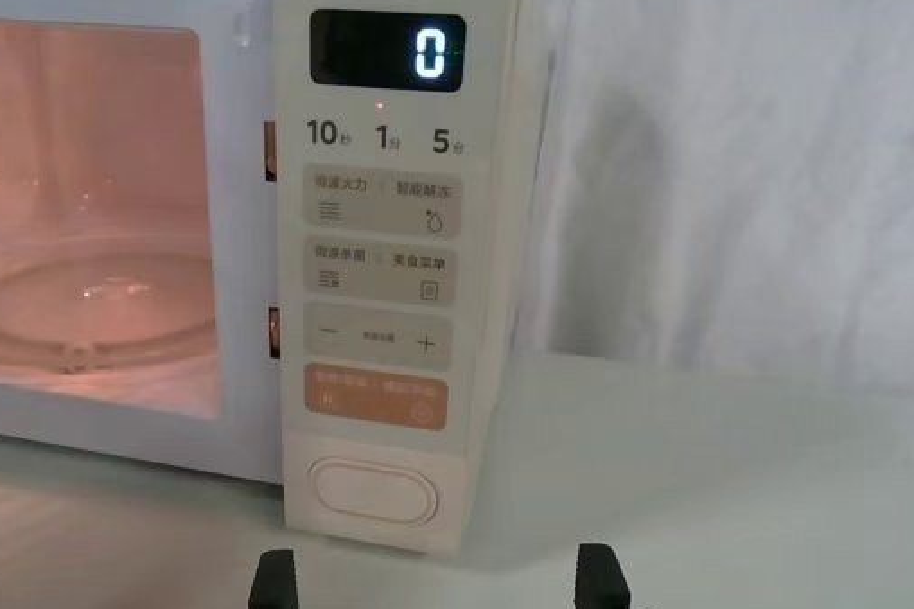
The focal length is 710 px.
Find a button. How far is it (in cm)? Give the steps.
Pixel: (365, 493)
Endpoints: (309, 481), (437, 500)
Apparent size = √((437 − 309)² + (500 − 481)²) = 129 px
Actual size ≈ 5.6 cm
Depth = focal length × actual size / apparent size = 710 × 5.6 / 129 = 30.8 cm
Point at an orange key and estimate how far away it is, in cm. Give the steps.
Pixel: (372, 399)
Endpoints: (304, 386), (446, 407)
Apparent size = √((446 − 304)² + (407 − 386)²) = 144 px
Actual size ≈ 5.9 cm
Depth = focal length × actual size / apparent size = 710 × 5.9 / 144 = 29.1 cm
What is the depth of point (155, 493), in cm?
35.9
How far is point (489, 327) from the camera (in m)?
0.278
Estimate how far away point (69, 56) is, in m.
0.560
